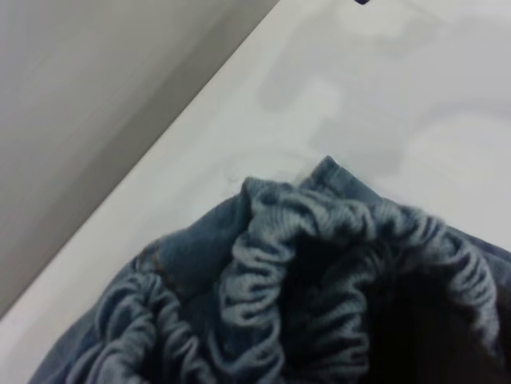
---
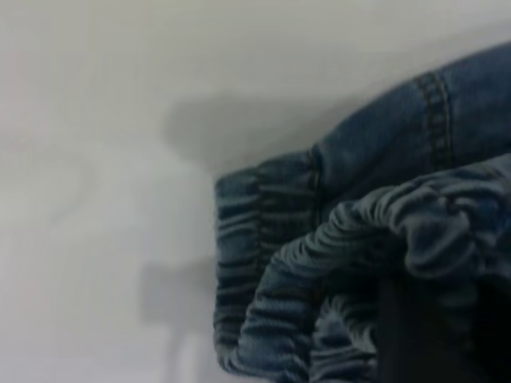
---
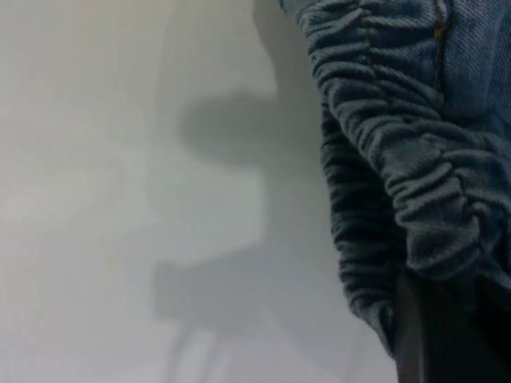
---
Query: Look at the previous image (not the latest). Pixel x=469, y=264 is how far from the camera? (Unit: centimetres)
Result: Roughly 12.0 cm from the viewpoint.
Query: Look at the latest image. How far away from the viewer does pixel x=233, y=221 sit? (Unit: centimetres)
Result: Depth: 21.4 cm.
